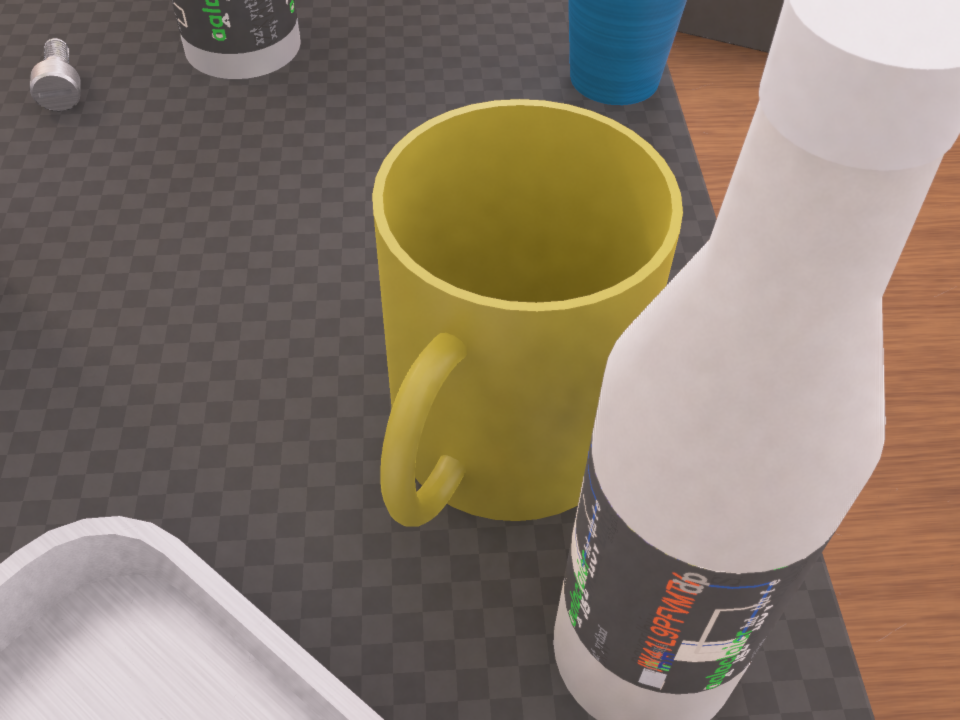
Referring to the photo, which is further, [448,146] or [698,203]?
[698,203]

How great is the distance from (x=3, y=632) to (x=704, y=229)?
32.0 centimetres

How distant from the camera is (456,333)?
269 millimetres

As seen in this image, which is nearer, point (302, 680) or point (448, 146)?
point (302, 680)

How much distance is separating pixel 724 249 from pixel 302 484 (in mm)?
223

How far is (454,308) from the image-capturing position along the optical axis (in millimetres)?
261

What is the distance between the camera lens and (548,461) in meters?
0.314

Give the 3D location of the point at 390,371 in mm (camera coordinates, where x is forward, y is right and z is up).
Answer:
(326, -30, -4)

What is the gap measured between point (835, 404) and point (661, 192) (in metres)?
0.131

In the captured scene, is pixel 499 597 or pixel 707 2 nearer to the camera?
pixel 499 597

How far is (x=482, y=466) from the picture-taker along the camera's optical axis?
12.50 inches

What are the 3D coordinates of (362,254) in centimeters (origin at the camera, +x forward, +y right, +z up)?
(42.4, -5.2, 4.6)

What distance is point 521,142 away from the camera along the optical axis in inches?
12.60

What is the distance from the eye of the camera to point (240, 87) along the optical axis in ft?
1.628

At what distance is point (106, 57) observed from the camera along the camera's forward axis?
1.674 ft

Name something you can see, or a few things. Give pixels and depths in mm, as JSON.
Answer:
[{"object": "mug", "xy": [516, 240], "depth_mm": 356}, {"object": "bolt", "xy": [55, 79], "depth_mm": 466}]

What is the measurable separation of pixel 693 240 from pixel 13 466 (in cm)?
29.4

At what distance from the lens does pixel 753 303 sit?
6.52 inches
